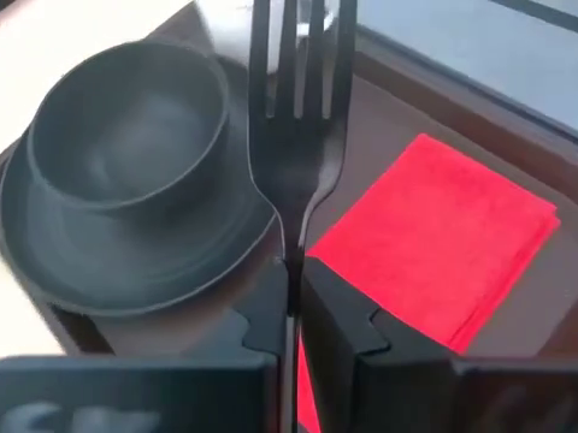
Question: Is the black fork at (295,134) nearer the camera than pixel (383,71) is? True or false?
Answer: true

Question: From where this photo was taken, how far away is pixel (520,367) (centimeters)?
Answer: 3.6

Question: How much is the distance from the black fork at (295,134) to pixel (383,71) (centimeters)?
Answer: 29.8

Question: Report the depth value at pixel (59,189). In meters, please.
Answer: 0.264

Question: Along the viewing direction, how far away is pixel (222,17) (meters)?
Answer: 0.318

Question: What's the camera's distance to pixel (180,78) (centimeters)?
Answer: 31.9

